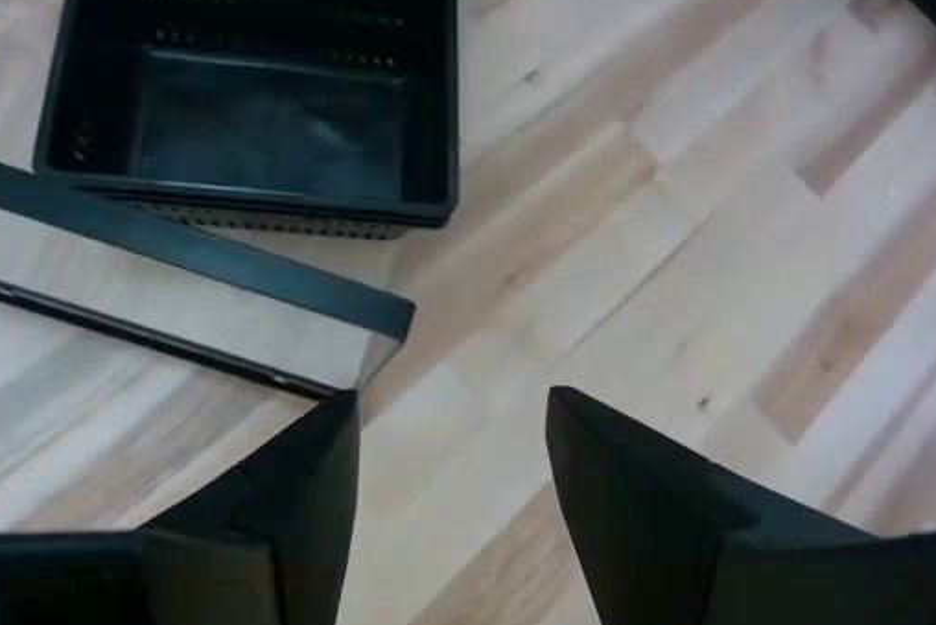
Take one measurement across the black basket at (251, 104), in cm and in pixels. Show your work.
Physical span ≈ 16.0 cm
Edge pixels: (45, 106), (456, 106)
Span in pixels = 456 - 45 = 411 px
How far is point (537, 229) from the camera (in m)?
0.37
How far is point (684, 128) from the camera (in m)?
0.41
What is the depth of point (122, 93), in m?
0.28
